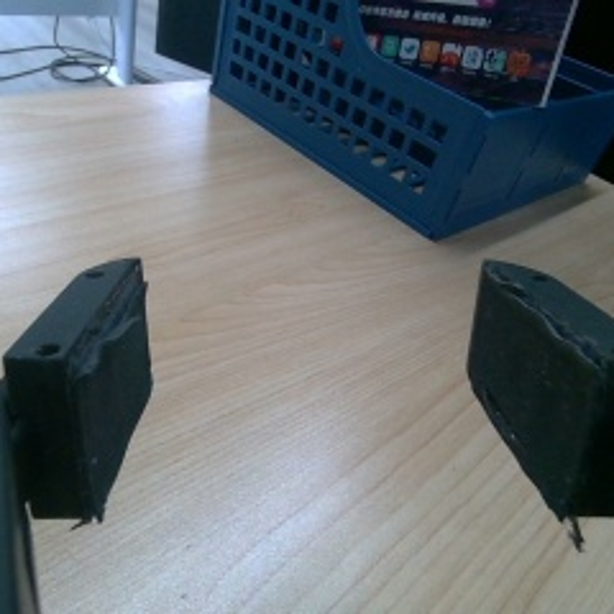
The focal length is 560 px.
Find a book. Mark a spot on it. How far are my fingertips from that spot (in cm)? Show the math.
Where the fingertips would meet: at (300, 283), depth: about 10.8 cm
Book: at (482, 44), depth: about 36.2 cm
Forward = object depth - fingertip depth = 36.2 - 10.8 = 25.4 cm
Right of the fingertips: about 13.0 cm
Down from the fingertips: about -16.7 cm
Distance = sqrt(forward^2 + right^2 + down^2) = sqrt(25.4^2 + 13.0^2 + (-16.7)^2) = 33.1 cm
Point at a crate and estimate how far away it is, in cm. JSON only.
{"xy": [451, 159], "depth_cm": 34.5}
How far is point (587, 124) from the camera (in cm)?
42.6
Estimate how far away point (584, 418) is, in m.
0.076
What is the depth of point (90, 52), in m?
2.154
